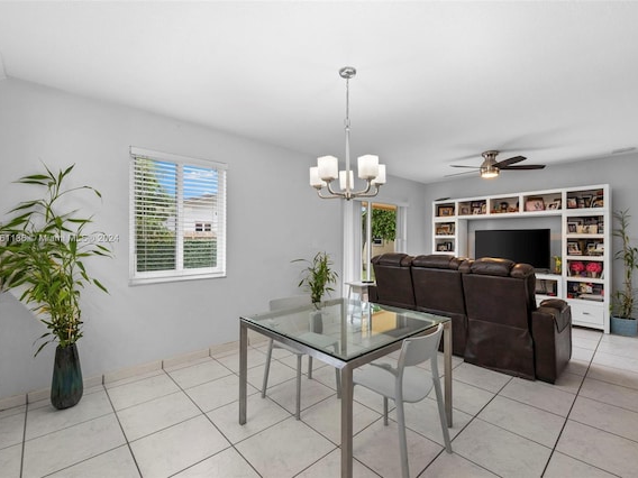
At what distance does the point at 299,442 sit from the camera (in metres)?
2.01

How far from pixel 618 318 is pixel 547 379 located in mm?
2584

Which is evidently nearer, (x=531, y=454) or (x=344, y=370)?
(x=344, y=370)

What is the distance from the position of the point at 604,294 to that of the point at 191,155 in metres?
5.71

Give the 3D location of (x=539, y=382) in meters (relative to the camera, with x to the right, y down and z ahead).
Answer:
(2.02, 1.30, 2.71)

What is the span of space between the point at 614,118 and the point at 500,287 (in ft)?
7.27

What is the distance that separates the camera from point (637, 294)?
4231 mm

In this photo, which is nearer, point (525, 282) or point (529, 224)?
point (525, 282)

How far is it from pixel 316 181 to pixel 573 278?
14.6 ft

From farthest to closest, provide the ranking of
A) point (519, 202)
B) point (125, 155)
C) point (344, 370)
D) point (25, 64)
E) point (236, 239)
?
point (519, 202), point (236, 239), point (125, 155), point (25, 64), point (344, 370)

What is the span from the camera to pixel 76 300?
2.73 m

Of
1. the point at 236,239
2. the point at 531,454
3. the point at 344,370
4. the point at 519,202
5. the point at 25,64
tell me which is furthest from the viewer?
the point at 519,202

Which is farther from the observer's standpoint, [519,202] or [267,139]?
[519,202]

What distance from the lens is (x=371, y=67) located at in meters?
2.24

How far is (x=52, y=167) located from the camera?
2685 mm

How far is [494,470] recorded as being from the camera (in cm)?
170

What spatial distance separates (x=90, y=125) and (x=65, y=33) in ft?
3.34

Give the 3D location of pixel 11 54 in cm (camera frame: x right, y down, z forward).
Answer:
(-210, -127, 224)

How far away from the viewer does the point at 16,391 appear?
2544 mm

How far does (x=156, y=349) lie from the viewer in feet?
10.4

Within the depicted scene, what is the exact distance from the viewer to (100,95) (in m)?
2.82

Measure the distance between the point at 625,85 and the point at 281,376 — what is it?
3898mm

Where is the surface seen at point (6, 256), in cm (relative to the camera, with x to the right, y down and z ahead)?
(-233, 13, 244)
